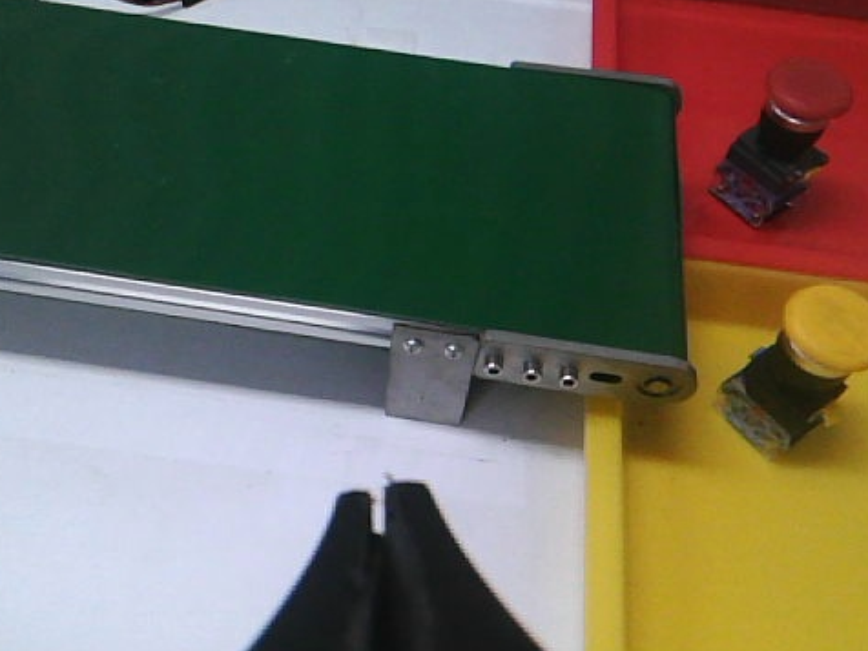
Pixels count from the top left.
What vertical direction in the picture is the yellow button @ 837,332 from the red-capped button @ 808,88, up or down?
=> Down
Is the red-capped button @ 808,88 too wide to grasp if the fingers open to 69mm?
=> No
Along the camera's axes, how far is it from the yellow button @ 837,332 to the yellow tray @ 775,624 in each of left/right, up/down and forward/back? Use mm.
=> Left: 17mm, down: 110mm and forward: 12mm
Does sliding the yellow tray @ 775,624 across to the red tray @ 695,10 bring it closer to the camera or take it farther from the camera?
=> Farther
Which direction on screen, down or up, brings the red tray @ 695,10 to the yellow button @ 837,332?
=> Down
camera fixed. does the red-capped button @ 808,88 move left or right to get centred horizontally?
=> Left
